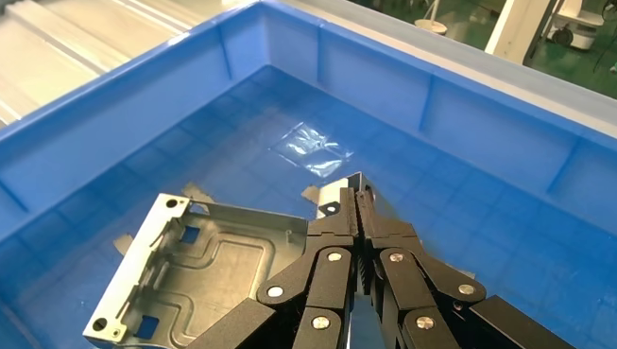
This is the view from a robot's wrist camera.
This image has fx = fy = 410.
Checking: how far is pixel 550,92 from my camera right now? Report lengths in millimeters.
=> It's 412 mm away.
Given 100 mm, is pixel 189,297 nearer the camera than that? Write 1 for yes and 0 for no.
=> 0
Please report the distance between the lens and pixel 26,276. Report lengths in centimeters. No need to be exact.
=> I'd say 27 cm.
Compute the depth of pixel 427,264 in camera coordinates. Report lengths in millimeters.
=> Its depth is about 110 mm.
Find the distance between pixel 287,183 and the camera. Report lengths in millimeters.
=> Approximately 329 mm.
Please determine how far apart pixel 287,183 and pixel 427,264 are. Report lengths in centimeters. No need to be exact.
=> It comes to 22 cm.
